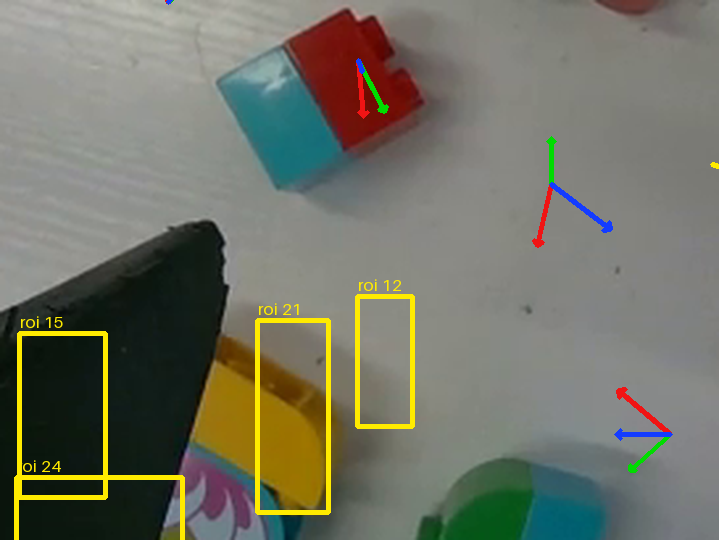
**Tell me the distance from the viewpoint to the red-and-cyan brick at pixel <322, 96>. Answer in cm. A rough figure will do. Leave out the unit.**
26

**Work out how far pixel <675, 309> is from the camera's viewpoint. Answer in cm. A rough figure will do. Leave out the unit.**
28

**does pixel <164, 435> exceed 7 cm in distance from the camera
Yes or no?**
Yes.

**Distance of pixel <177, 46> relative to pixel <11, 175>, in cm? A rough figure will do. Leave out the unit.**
6

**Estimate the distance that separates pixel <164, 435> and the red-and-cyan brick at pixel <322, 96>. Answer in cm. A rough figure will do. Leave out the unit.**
14

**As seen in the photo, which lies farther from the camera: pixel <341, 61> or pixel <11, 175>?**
pixel <11, 175>

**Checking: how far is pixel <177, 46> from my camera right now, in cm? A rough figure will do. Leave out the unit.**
30

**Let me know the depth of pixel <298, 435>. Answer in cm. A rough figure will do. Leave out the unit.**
27

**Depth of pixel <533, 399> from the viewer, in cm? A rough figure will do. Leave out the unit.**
29

